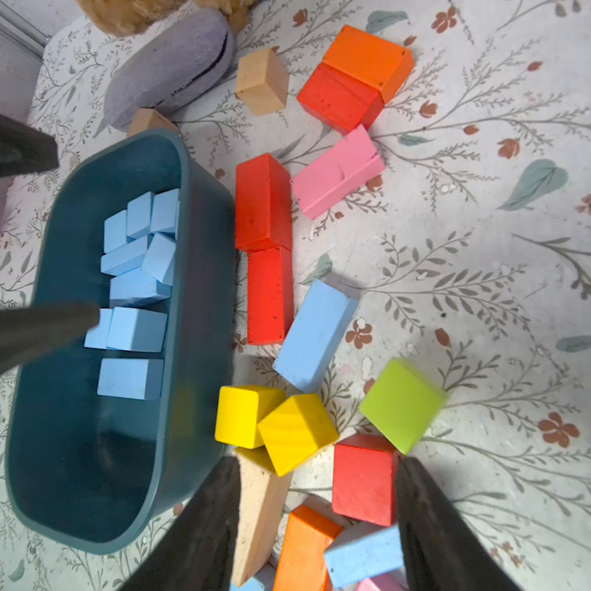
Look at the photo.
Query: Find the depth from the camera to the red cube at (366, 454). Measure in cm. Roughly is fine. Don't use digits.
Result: sixteen centimetres
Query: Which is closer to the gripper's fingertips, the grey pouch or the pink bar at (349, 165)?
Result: the pink bar
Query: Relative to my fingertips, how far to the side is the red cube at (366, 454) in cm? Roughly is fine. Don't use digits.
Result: right: two centimetres
